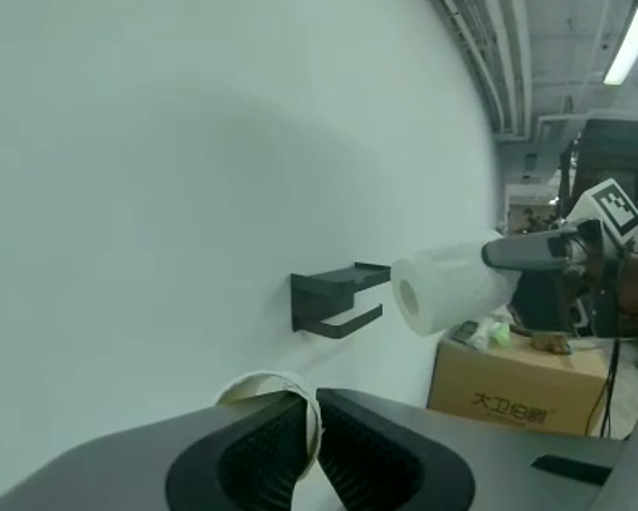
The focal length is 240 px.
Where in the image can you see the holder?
(339, 300)

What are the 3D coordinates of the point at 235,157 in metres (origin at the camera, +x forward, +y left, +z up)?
(0.295, 0.105, 0.127)

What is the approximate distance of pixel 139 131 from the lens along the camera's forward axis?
0.678ft

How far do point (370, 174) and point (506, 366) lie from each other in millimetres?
1048

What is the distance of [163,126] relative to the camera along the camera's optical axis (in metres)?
0.225

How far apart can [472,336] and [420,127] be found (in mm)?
947

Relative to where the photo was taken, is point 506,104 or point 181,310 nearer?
point 181,310

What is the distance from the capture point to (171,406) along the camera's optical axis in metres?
0.237

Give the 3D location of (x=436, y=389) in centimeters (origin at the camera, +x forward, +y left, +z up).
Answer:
(109.3, -61.4, -67.8)

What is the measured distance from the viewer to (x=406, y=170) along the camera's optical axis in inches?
26.88

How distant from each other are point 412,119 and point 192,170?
28.78 inches

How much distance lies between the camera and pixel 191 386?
0.845 ft

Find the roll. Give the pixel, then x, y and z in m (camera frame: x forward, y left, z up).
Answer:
(445, 290), at (0.210, -0.115, -0.030)

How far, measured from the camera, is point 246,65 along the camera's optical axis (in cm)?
29.2

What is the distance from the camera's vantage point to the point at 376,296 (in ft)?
1.935

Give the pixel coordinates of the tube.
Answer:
(313,422)

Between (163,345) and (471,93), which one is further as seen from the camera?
(471,93)

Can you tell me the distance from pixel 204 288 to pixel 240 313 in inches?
2.45

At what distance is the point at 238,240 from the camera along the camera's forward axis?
306mm

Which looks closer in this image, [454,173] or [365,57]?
[365,57]
